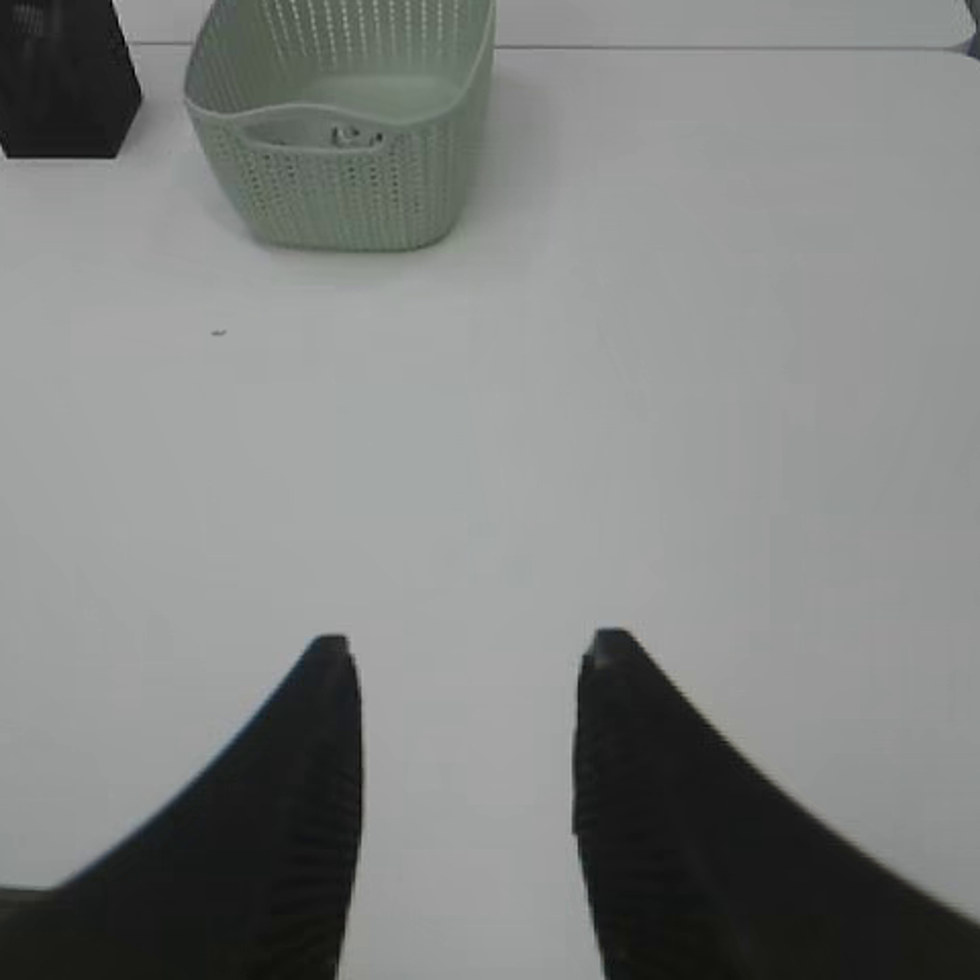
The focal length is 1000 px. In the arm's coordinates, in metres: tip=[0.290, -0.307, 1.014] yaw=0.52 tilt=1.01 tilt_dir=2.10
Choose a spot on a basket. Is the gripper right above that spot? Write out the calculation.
Basket: pixel (301, 131)
Going straight down, the gripper lands at: (466, 953)
Offset right in the image ≈ -0.076 m
Offset up in the image ≈ 0.372 m
Image right, in the arm's axes = (cos(yaw), sin(yaw)) = (cos(0.52), sin(0.52)) = (0.868, 0.497)
Image up, in the arm's axes = (-sin(yaw), cos(yaw)) = (-0.497, 0.868)
Move = offset right * image right + offset up * image up = -0.076 * (0.868, 0.497) + 0.372 * (-0.497, 0.868) = (-0.251, 0.285) m
Target = tip + move = (0.290, -0.307) + (-0.251, 0.285) = (0.039, -0.022) m
Length of the move = sqrt((-0.251)^2 + 0.285^2) = 0.380 m
Lined up (within 0.02 m)? 0.380 >= 0.02, so no
